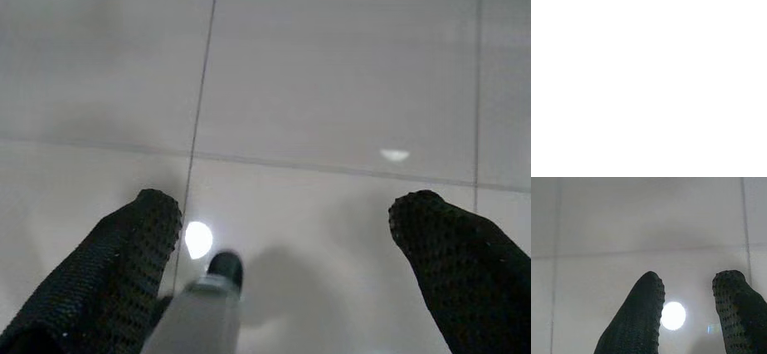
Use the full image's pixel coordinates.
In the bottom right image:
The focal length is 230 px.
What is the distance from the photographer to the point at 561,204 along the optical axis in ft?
2.674

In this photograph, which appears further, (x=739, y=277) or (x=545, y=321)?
(x=545, y=321)

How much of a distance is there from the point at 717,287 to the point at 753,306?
2.6 cm

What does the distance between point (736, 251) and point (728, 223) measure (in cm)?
8.2

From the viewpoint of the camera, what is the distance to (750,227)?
598 mm

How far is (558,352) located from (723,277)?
68.7 cm

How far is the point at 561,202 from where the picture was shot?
818mm

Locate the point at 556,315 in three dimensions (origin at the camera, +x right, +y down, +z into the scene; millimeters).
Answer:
(-270, 150, 686)

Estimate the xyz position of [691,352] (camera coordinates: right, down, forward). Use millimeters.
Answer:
(112, 229, 575)

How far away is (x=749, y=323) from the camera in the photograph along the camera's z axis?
63 mm

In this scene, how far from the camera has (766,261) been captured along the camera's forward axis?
57.7 centimetres

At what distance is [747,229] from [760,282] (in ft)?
0.494

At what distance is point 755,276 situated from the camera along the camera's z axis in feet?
1.893

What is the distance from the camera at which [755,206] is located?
23.78 inches

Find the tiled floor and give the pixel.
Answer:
(659, 207)

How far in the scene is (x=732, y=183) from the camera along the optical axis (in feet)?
2.058
